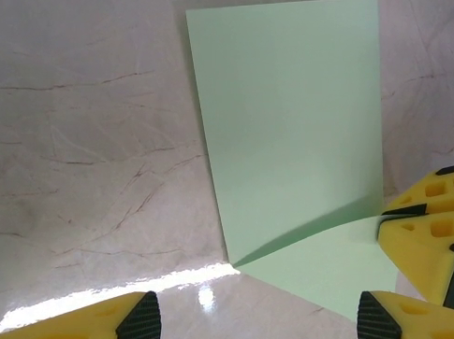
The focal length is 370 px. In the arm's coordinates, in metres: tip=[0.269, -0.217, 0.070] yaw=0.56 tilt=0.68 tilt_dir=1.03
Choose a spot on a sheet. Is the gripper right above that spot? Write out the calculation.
Sheet: at (283, 105)
Spot straight below the gripper: (173, 248)
Gap right in the image ≈ 0.050 m
Gap up in the image ≈ 0.051 m
Image right, in the arm's axes = (cos(yaw), sin(yaw)) = (cos(0.56), sin(0.56)) = (0.847, 0.531)
Image up, in the arm's axes = (-sin(yaw), cos(yaw)) = (-0.531, 0.847)
Move = gap right * image right + gap up * image up = 0.050 * (0.847, 0.531) + 0.051 * (-0.531, 0.847) = (0.015, 0.070) m
Goal = tip + move = (0.269, -0.217) + (0.015, 0.070) = (0.284, -0.147) m
Length of the move = sqrt(0.015^2 + 0.070^2) = 0.072 m
Lined up (within 0.02 m)? 0.072 >= 0.02, so no
